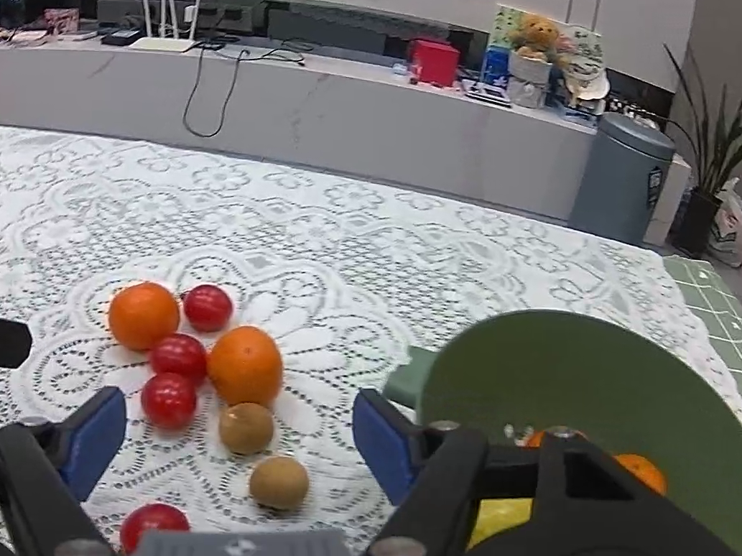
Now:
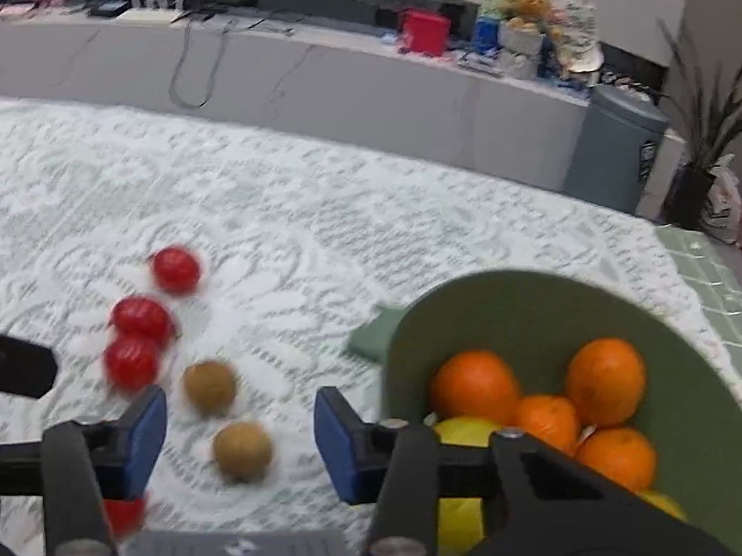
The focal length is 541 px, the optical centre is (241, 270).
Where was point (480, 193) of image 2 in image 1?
[496, 228]
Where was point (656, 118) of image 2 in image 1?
[663, 145]
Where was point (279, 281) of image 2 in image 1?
[306, 319]
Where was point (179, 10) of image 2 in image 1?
[191, 39]
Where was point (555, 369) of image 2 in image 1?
[572, 405]
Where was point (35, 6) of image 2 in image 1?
[48, 32]
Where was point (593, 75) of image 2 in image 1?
[601, 102]
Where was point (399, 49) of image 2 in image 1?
[409, 79]
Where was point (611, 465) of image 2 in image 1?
hidden
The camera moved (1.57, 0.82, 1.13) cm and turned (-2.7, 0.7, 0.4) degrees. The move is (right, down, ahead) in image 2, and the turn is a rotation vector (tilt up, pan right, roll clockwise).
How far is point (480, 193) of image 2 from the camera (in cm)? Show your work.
In image 1: (496, 228)
Lens distortion: too large to triangulate
Depth ~ 50.1 cm
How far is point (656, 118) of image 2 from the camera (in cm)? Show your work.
In image 1: (663, 145)
Lens distortion: too large to triangulate
Depth ~ 107.0 cm
